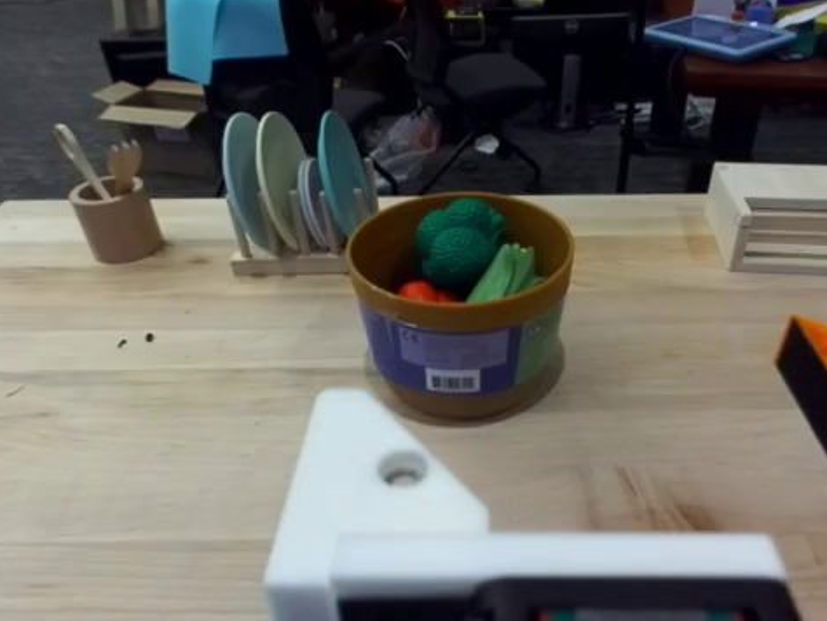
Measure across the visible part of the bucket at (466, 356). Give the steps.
Physical span ~ 11.8 cm
Edges: (360, 306), (562, 306)
Span in the image = 562 - 360 = 202 px
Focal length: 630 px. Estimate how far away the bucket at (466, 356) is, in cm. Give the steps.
Distance from the camera = focal length * physical span / span in the image = 630 * 11.8 / 202 = 36.8 cm
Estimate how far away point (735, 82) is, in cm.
137.4
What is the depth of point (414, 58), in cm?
225.5
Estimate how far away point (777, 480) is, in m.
0.36
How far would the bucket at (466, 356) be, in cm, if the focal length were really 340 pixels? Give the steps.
Distance from the camera = focal length * physical span / span in the image = 340 * 11.8 / 202 = 19.9 cm
